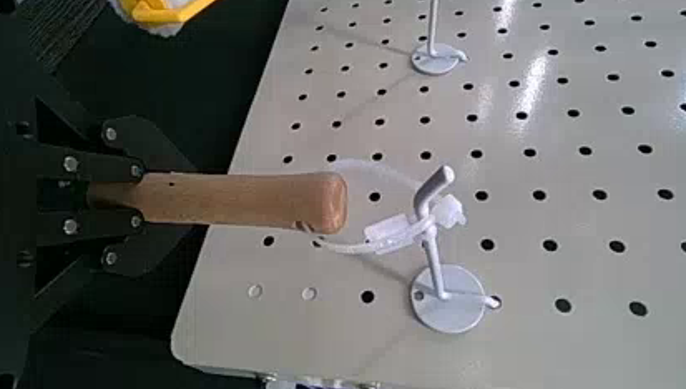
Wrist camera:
**How far does the camera sit from the handle seen at (240, 198)? (in inches)**
Around 4.0 inches.

**How far does the camera sit from the spot at (600, 266)? (in inches)**
Around 6.4 inches.

**How far does the camera sit from the spot at (314, 293)? (in inches)**
Around 7.1 inches.

**How far does the camera sit from the spot at (484, 130)? (in inches)**
Around 8.5 inches.

